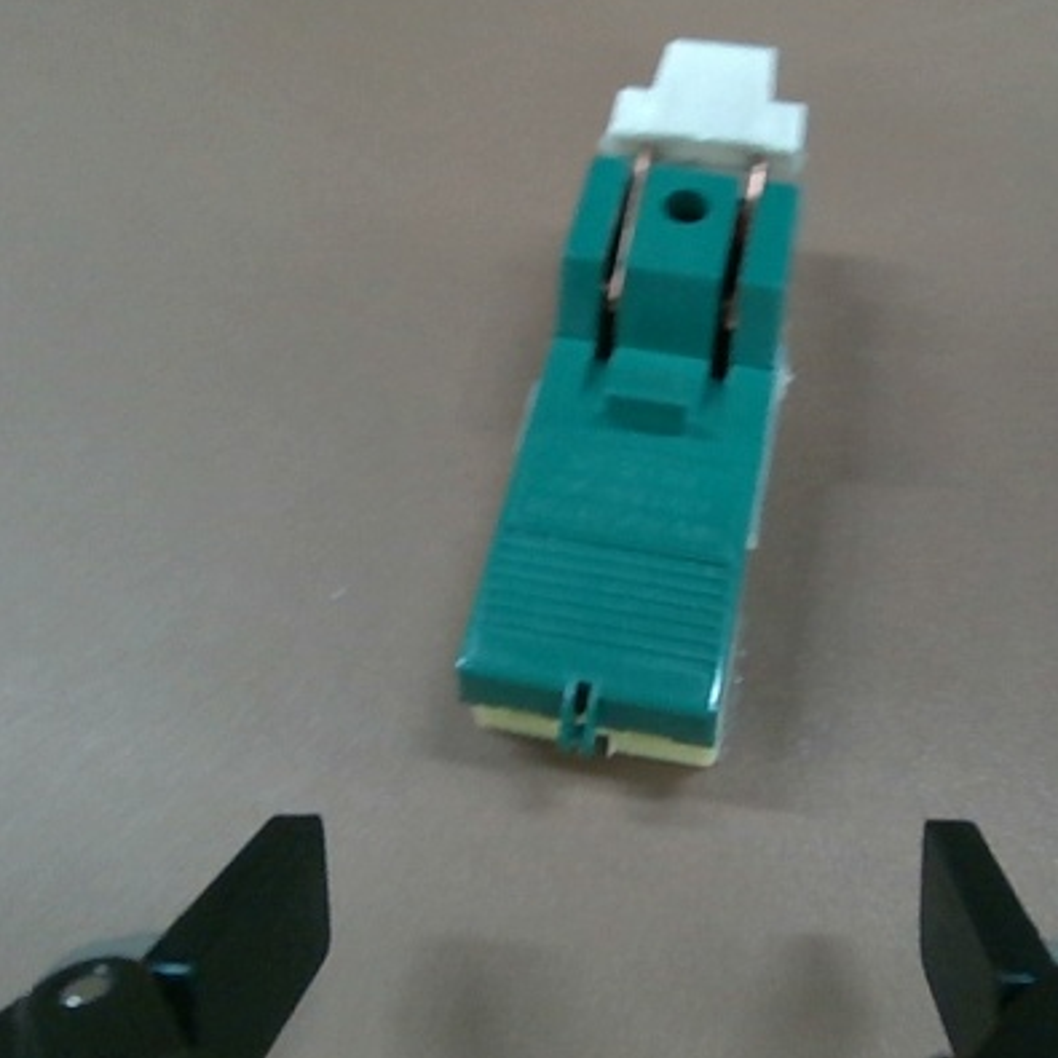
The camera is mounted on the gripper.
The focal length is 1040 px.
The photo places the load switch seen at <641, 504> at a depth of 0.180 metres.
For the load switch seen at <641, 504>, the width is 0.044 metres.
